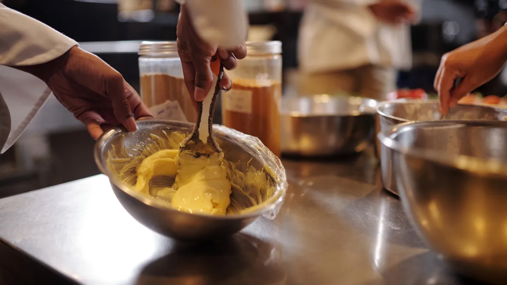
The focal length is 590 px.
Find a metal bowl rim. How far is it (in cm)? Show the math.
Pixel: (163, 206)
Endpoints: (93, 154), (276, 206)
Size in the image = √((276 - 93)² + (206 - 154)²) = 190 px
Actual size ≈ 24.7 cm
Depth = focal length · actual size / size in the image = 590 · 24.7 / 190 = 76.7 cm
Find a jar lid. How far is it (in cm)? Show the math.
Pixel: (157, 48)
Endpoints: (139, 48), (177, 48)
Size in the image = 177 - 139 = 38 px
Actual size ≈ 6.8 cm
Depth = focal length · actual size / size in the image = 590 · 6.8 / 38 = 105.6 cm
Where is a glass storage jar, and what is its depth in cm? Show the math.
Pixel: (256, 93)
Endpoints: (254, 135), (259, 42)
Size in the image = √((259 - 254)² + (135 - 42)²) = 93 px
Actual size ≈ 17.9 cm
Depth = focal length · actual size / size in the image = 590 · 17.9 / 93 = 113.6 cm
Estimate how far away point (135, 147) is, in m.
0.901
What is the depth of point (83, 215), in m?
0.908
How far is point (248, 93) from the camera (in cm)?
110.8
